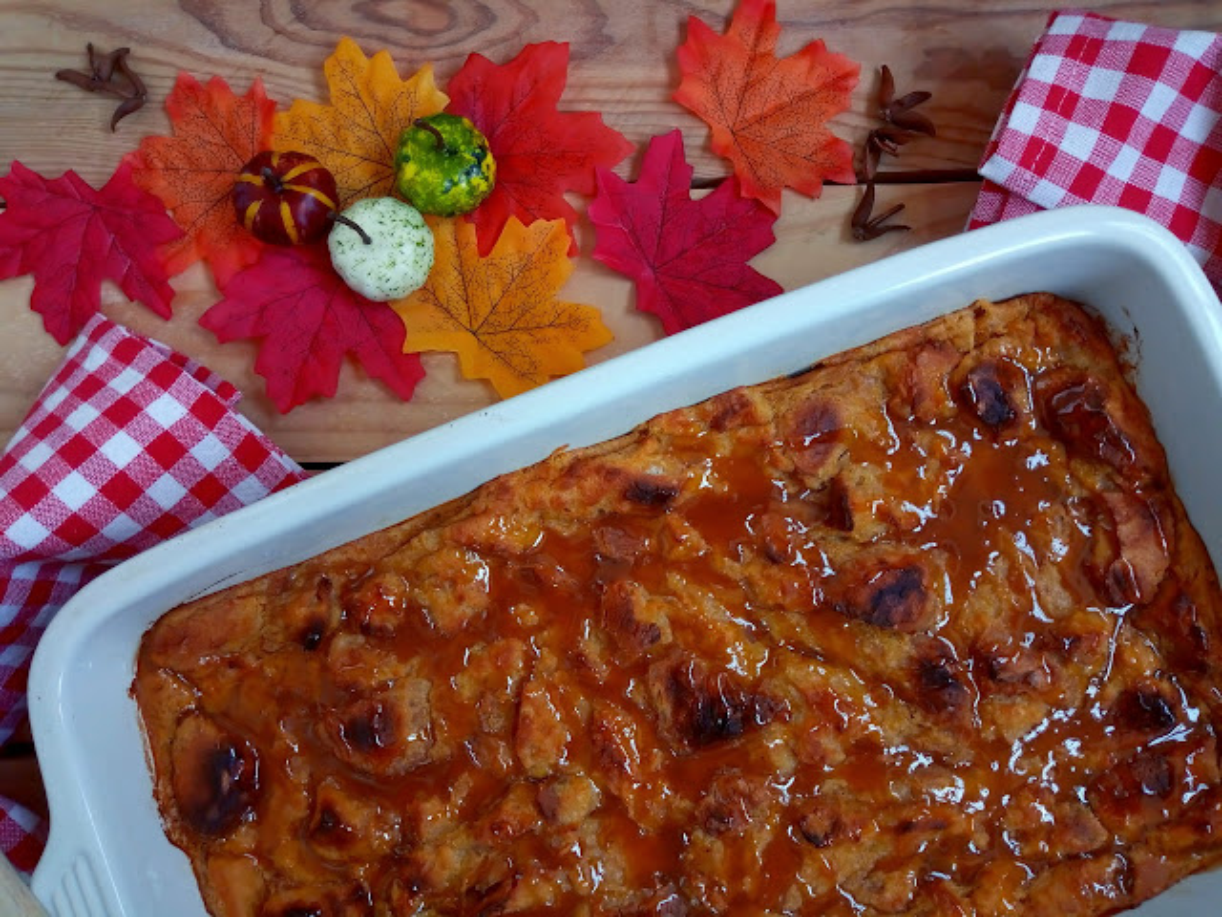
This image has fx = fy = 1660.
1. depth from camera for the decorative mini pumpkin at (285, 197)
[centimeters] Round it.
Roughly 58 centimeters.
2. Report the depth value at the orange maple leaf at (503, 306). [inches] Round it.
Roughly 23 inches.
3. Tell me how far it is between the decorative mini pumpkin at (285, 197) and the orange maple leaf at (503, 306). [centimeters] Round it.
Roughly 9 centimeters.
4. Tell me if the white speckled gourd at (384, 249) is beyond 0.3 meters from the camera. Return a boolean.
True
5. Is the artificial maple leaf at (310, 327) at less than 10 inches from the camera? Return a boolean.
False
